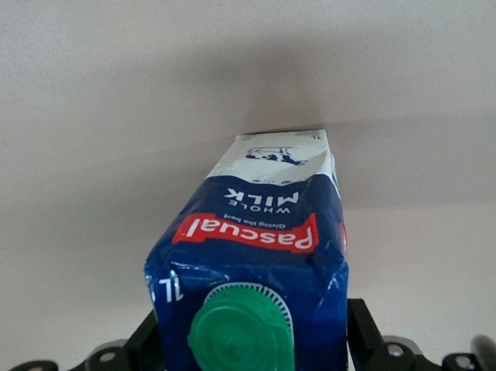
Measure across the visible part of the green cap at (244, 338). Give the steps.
Real size: about 3.2 cm
Edges: (188, 343), (292, 334)
Size in the image = sqrt((292 - 188)^2 + (343 - 334)^2) = 104 px
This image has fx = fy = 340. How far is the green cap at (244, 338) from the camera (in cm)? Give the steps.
Depth = focal length * real size / size in the image = 340 * 3.2 / 104 = 10.5 cm
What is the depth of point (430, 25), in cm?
23.2
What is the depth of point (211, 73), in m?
0.26
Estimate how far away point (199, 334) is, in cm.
10.2
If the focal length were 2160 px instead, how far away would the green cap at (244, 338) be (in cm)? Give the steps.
Depth = focal length * real size / size in the image = 2160 * 3.2 / 104 = 66.5 cm
